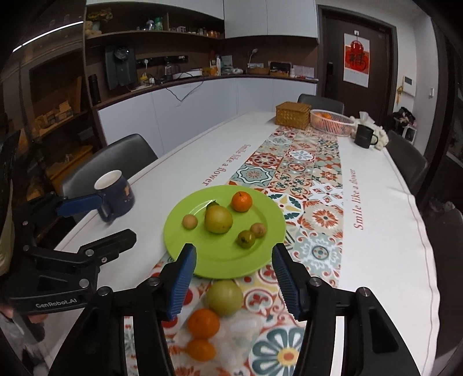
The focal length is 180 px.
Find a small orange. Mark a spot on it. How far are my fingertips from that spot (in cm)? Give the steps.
Where the fingertips would meet: at (235, 248), depth ≈ 12.9 cm
Small orange: at (242, 200), depth ≈ 33.9 cm
Forward = object depth - fingertip depth = 33.9 - 12.9 = 21.0 cm
Right of the fingertips ≈ 1.4 cm
Down from the fingertips ≈ -3.5 cm
Straight-line distance = √(forward² + right² + down²) = √(21.0² + 1.4² + (-3.5)²) = 21.3 cm
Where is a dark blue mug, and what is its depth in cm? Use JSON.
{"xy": [113, 188], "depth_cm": 32.4}
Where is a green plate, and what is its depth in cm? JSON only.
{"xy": [222, 259], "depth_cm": 27.4}
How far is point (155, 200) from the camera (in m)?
0.41
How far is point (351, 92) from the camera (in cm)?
153.5
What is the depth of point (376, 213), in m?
0.34
